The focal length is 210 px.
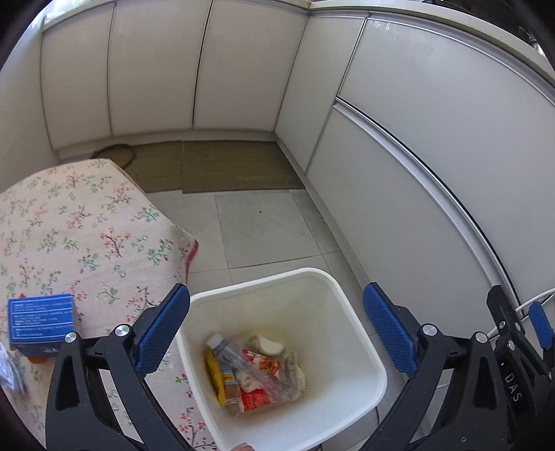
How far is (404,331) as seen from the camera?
65mm

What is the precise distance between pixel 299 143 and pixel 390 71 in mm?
475

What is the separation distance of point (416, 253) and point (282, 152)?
83.2 centimetres

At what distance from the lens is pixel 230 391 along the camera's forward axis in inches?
11.67

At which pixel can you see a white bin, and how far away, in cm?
(350, 323), 26.1 cm

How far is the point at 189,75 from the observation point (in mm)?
654

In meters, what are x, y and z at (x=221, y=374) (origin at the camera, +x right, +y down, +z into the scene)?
(-0.103, 0.274, 0.318)

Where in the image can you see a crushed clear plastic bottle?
[239, 364]

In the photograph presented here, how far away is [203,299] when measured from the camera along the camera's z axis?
0.23 metres

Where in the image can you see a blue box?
(42, 321)

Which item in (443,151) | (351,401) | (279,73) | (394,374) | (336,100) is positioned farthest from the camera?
(279,73)

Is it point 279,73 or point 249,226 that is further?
point 279,73

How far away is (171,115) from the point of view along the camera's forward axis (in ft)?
2.50

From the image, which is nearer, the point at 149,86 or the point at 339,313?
the point at 339,313

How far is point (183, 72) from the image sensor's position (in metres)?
0.63

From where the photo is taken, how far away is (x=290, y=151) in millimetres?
872

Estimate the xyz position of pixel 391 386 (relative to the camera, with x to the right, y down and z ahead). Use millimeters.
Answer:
(319, 447, 408)

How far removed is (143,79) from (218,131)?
451 mm

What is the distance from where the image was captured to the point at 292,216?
75.5 cm

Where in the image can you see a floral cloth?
(69, 229)

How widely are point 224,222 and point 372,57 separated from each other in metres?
0.66
